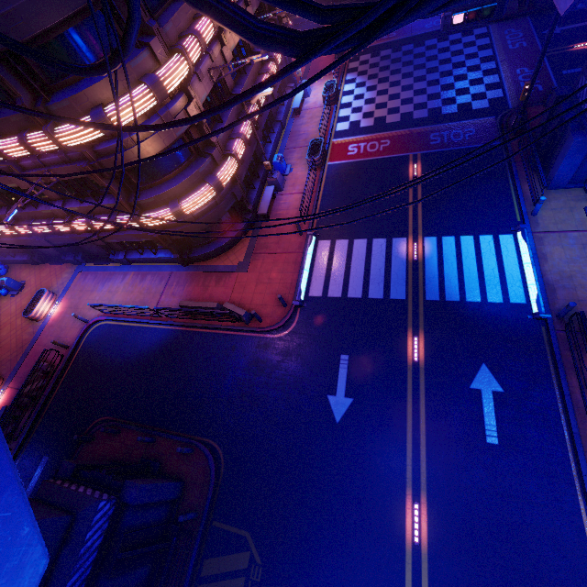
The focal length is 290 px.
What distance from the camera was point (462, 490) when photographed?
1014cm

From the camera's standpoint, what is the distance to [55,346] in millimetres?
18938

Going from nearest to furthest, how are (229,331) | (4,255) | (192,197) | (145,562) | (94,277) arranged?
(145,562) < (192,197) < (229,331) < (94,277) < (4,255)

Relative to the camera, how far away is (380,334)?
13656 mm

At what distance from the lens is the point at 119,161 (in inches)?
508

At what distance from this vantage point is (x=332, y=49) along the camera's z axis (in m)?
2.60

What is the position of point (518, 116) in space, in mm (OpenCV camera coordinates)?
(12491, -9794, 16281)

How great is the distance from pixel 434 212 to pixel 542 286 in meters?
6.27

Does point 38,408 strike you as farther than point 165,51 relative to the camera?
Yes

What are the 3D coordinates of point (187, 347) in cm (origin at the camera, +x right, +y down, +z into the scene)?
(-588, 298, 1630)

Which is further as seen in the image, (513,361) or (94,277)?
(94,277)

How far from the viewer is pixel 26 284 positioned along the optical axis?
23.3 m

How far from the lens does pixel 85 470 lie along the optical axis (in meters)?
11.6

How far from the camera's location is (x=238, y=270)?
58.3 feet

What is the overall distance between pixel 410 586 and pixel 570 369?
30.6ft

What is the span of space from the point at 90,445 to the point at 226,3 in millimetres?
18544

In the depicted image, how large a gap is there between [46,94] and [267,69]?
536 inches

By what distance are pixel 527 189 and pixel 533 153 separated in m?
1.73

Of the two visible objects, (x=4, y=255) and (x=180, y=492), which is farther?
(x=4, y=255)

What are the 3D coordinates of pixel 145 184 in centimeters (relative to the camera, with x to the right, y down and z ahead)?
(-739, -542, 1464)

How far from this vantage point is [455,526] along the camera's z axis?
9.74 metres

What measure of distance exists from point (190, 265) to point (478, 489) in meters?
18.1

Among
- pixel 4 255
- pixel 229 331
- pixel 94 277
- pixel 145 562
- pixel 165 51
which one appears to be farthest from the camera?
pixel 4 255
